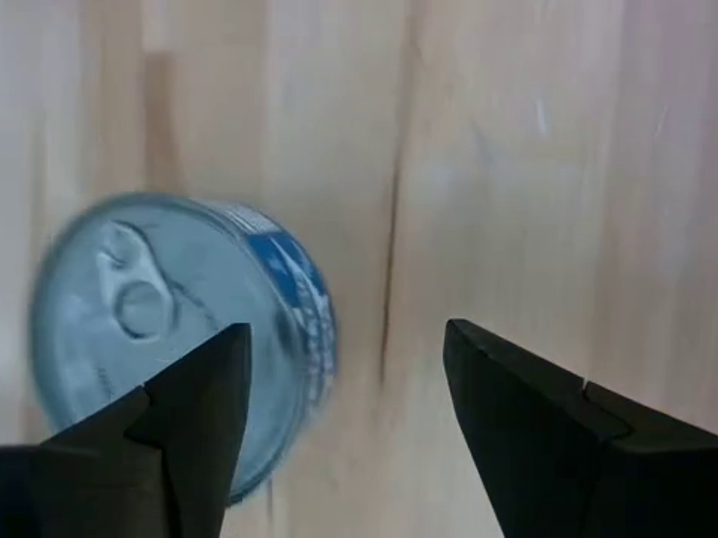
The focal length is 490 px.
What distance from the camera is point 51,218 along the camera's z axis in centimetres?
16.6

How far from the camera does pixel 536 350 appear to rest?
0.128 m

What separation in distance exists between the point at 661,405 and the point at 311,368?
0.084 m

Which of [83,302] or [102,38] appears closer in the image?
[83,302]

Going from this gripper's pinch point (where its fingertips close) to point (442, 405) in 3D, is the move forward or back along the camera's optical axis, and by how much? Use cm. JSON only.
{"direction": "forward", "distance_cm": 2.6}

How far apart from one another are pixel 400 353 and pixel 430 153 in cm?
5.5

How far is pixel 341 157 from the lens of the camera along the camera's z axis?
0.444ft

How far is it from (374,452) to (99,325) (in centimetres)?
8.5

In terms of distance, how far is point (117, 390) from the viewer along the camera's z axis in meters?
0.124

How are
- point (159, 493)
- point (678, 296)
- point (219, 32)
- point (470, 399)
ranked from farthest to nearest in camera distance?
1. point (219, 32)
2. point (678, 296)
3. point (470, 399)
4. point (159, 493)

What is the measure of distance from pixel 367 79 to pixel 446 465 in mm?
108

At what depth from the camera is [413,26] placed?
0.414 ft

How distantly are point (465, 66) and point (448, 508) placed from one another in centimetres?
11.9

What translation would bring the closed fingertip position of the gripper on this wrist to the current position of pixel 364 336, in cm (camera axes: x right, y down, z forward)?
(0.1, 0.1, 3.0)

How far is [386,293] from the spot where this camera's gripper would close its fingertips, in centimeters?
3.0

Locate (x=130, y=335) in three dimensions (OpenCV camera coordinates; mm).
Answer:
(-59, 17, 121)

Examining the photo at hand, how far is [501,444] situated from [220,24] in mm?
133

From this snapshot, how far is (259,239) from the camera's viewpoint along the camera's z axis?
117mm

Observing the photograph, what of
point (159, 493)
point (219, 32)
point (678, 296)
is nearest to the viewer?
point (159, 493)

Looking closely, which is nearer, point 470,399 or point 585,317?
point 470,399

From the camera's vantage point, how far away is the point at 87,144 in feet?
0.517

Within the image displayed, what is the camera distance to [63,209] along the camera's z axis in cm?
16.4

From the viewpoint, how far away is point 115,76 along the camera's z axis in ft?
0.498

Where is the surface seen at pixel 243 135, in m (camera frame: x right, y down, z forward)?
(-0.035, -0.040, 0.142)

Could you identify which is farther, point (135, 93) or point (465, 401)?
point (135, 93)

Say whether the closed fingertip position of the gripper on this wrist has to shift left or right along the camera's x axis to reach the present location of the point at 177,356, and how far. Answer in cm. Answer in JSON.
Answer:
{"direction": "left", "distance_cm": 4.6}

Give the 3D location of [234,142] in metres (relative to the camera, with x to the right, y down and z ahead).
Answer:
(-0.038, -0.038, 0.143)
